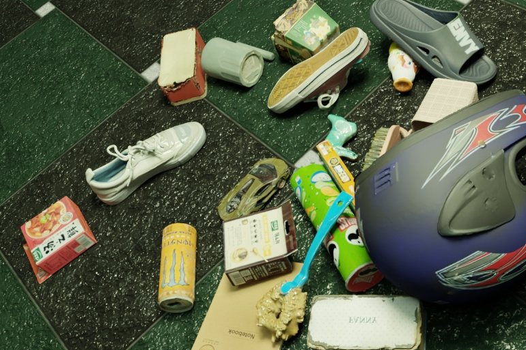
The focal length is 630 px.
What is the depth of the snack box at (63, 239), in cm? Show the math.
Opposite edges: (29, 261), (86, 221)
Physical size across the view ≈ 13.1 cm
Size in pixels = √((86 - 29)² + (261 - 221)²) = 70 px
Depth = focal length × physical size / size in pixels = 630 × 13.1 / 70 = 117.9 cm
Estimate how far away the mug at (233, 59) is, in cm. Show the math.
Opposite edges: (201, 53), (262, 71)
Physical size across the view ≈ 13.4 cm
Size in pixels = √((262 - 201)² + (71 - 53)²) = 64 px
Depth = focal length × physical size / size in pixels = 630 × 13.4 / 64 = 131.9 cm
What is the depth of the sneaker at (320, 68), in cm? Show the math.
Opposite edges: (270, 110), (370, 42)
Physical size across the view ≈ 23.2 cm
Size in pixels = √((370 - 270)² + (110 - 42)²) = 121 px
Depth = focal length × physical size / size in pixels = 630 × 23.2 / 121 = 120.8 cm
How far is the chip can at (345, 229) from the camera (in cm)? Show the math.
Opposite edges: (303, 166), (370, 288)
Physical size across the view ≈ 22.9 cm
Size in pixels = √((370 - 303)² + (288 - 166)²) = 139 px
Depth = focal length × physical size / size in pixels = 630 × 22.9 / 139 = 103.8 cm
